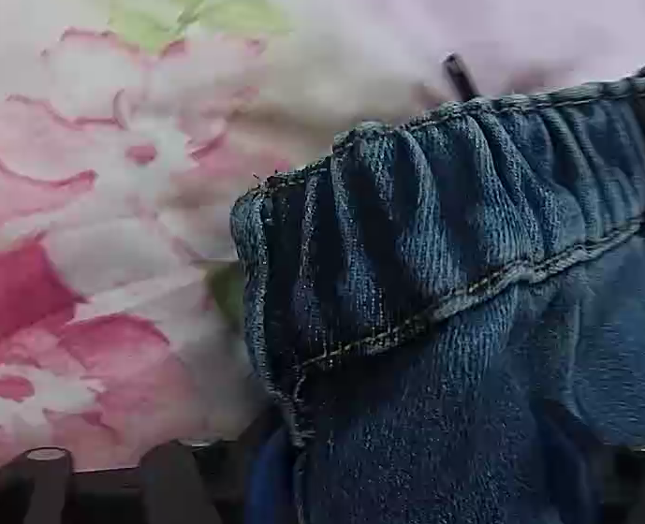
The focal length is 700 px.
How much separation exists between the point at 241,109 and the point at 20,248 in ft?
0.231

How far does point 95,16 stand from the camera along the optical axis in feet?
0.559

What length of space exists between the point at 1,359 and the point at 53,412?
0.60 inches

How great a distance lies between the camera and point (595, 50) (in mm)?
280

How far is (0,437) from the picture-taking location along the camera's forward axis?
0.420ft

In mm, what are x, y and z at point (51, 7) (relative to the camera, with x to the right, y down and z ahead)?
(-73, -65, 165)

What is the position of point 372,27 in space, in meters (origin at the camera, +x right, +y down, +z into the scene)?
(0.015, -0.075, 0.216)

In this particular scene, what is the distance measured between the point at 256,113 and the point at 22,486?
12.1cm

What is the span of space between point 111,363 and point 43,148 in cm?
5.2

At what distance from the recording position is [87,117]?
0.530 ft

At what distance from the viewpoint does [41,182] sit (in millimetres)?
151

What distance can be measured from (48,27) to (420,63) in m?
0.119

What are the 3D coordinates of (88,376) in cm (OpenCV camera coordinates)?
(-5.0, 2.4, 14.2)

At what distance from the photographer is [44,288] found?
0.470 feet

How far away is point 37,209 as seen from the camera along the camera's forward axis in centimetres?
14.8

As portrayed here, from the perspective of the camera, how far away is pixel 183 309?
156mm

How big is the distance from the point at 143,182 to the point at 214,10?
0.059 meters

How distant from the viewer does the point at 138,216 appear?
0.160m
